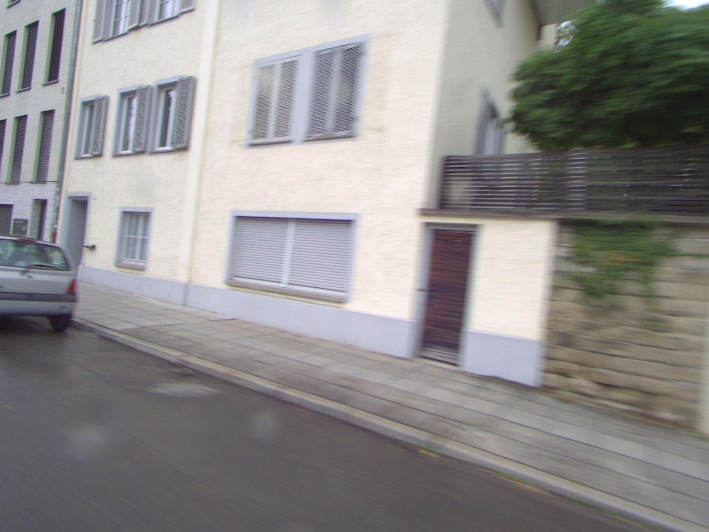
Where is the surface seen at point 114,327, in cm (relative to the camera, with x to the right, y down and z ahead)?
(-433, 107, 786)

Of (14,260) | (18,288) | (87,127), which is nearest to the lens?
(18,288)

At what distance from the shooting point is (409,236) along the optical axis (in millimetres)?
7722

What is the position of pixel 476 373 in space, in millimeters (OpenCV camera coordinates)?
(1919, 1622, 6853)

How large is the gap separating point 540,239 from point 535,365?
182cm

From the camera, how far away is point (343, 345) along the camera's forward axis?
26.8 feet

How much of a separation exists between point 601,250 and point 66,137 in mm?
15482

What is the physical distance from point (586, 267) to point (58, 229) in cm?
1509

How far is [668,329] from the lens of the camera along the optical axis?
5666mm

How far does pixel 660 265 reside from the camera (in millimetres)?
5881

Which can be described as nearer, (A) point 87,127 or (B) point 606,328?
(B) point 606,328

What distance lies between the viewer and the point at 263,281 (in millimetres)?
9588

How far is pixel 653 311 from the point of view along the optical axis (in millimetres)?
5829

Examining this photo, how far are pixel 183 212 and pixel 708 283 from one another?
10.5 metres

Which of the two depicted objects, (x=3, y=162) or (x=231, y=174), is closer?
(x=231, y=174)

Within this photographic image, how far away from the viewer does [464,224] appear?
285 inches

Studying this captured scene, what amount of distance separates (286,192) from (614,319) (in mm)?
6394

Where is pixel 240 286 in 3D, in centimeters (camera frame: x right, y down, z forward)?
(-254, 44, 971)

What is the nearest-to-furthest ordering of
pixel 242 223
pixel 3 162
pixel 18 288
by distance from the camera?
1. pixel 18 288
2. pixel 242 223
3. pixel 3 162

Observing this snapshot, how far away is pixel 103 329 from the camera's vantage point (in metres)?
7.60

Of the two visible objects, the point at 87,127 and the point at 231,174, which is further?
the point at 87,127

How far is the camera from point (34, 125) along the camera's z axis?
1519 centimetres

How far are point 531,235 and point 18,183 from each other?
17033 millimetres
